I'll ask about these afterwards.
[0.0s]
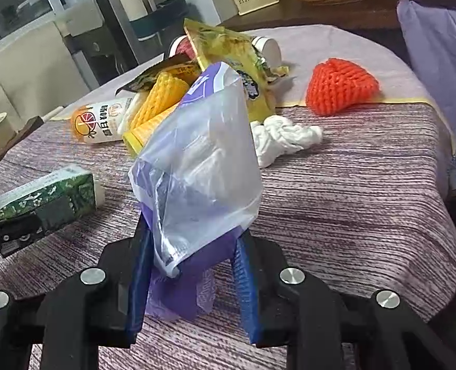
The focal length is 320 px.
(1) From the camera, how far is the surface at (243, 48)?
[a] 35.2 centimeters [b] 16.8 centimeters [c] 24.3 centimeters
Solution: [a]
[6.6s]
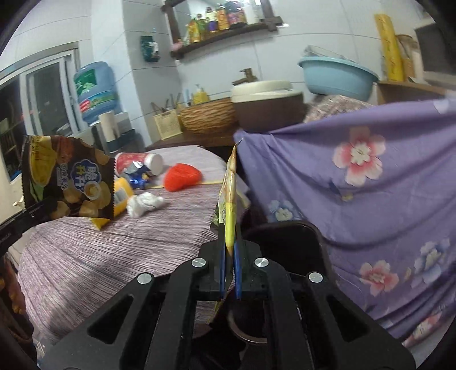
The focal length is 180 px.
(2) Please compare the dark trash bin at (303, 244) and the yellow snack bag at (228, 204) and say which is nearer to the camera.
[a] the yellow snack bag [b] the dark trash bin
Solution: [a]
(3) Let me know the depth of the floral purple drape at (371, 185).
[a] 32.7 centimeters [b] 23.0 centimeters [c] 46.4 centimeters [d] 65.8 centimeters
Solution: [a]
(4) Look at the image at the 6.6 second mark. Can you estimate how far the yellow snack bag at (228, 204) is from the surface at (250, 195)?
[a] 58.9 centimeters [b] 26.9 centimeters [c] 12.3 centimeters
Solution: [a]
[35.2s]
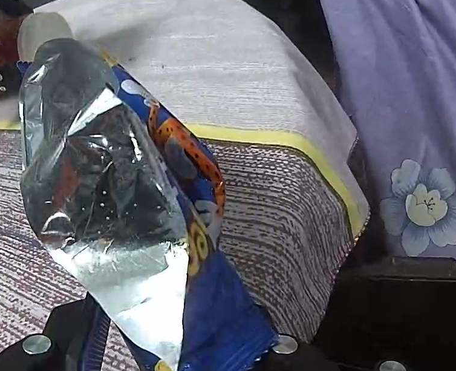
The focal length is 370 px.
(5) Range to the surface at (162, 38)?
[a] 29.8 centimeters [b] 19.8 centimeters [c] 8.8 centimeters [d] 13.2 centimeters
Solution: [a]
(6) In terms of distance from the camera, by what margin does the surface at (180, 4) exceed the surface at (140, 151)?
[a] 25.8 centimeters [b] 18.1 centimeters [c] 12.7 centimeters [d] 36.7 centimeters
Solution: [a]
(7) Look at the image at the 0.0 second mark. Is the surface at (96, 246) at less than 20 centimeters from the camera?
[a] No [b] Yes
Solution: [a]
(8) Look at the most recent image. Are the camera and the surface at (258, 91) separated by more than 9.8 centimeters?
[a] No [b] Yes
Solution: [b]
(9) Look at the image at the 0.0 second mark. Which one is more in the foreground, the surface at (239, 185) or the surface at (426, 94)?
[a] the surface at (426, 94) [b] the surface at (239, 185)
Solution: [b]
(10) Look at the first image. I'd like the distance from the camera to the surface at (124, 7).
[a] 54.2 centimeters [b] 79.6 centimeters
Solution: [b]
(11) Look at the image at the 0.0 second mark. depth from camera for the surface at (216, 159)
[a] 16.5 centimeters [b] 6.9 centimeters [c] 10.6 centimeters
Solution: [c]
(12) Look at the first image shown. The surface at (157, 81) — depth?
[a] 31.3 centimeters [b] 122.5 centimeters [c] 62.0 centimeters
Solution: [a]
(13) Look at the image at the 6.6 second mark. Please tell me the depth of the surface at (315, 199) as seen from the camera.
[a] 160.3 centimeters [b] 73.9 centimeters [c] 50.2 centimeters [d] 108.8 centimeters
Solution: [c]
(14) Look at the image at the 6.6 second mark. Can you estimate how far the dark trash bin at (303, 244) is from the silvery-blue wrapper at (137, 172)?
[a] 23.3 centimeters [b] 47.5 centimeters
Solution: [b]
